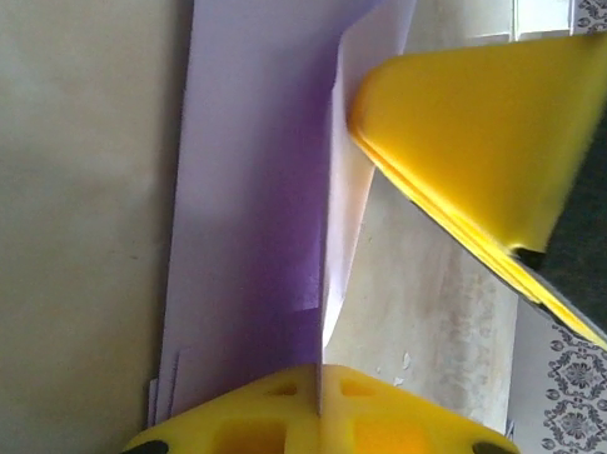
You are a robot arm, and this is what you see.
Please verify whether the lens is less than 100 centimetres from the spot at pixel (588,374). yes
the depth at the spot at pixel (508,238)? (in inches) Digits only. 2.8
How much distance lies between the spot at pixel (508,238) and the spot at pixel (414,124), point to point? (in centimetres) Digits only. 2.5
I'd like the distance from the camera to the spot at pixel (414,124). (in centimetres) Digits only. 8.3
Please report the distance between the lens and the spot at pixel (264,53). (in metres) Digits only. 0.091
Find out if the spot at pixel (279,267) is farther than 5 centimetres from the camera yes
